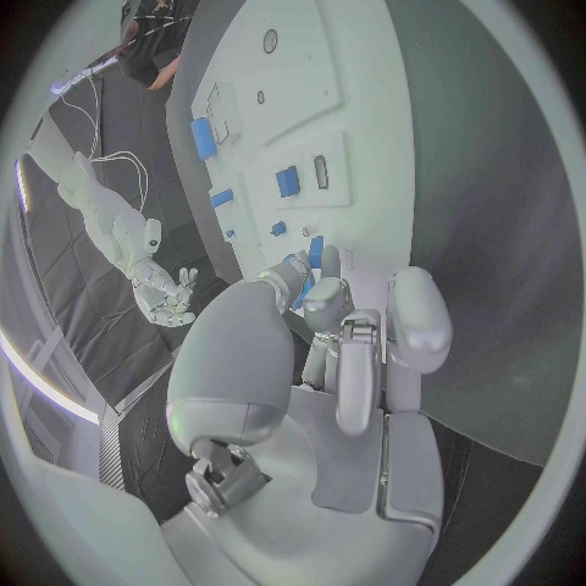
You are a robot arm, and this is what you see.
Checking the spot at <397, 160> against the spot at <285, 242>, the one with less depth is the spot at <397, 160>.
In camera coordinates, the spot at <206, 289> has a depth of 129.3cm.
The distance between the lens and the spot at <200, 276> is 114.5cm.
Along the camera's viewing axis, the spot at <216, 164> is 26.2cm out.
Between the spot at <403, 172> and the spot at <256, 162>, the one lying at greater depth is the spot at <256, 162>.
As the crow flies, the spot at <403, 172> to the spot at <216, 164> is 31.7cm.
